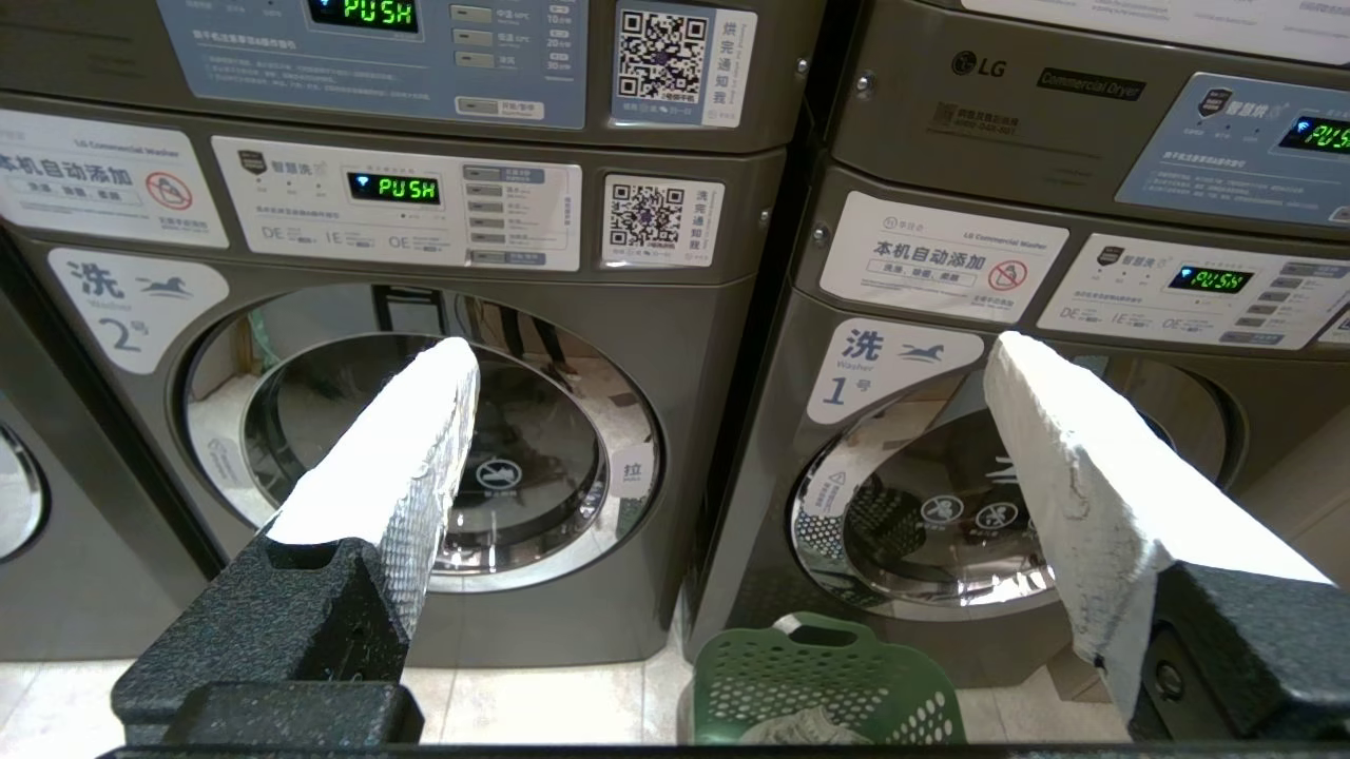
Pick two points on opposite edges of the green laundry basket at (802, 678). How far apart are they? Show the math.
Physical size ≈ 37.8 cm
Edges: (694, 678), (947, 679)
Size in pixels = √((947 − 694)² + (679 − 678)²) = 253 px
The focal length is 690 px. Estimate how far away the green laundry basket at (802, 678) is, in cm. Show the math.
Depth = focal length × physical size / size in pixels = 690 × 37.8 / 253 = 103.1 cm
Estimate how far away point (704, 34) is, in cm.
49.9
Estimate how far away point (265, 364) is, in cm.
70.4
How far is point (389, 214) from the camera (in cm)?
57.9
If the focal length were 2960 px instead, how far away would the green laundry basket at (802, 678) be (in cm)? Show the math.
Depth = focal length × physical size / size in pixels = 2960 × 37.8 / 253 = 442.2 cm
